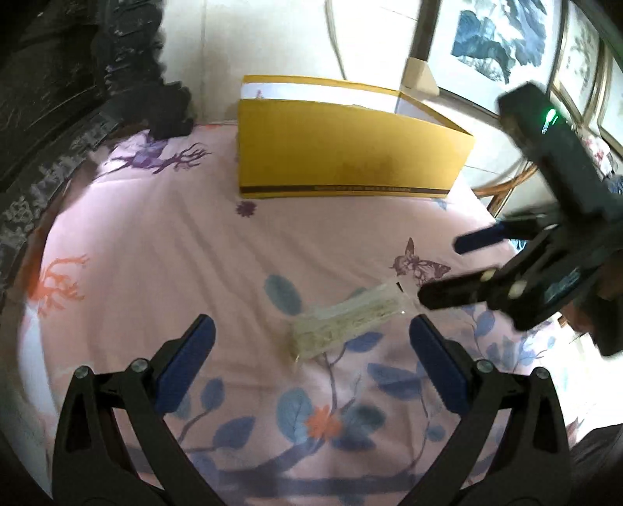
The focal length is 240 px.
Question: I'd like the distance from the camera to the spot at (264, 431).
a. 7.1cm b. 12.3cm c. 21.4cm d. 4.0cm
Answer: b

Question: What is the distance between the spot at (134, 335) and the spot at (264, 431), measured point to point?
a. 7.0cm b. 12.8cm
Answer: b

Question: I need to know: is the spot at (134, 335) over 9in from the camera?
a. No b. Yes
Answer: a

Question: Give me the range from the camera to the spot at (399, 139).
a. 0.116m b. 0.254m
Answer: b

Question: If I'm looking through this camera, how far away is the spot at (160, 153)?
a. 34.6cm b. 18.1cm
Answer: a

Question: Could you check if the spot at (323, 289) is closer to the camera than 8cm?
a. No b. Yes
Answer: a

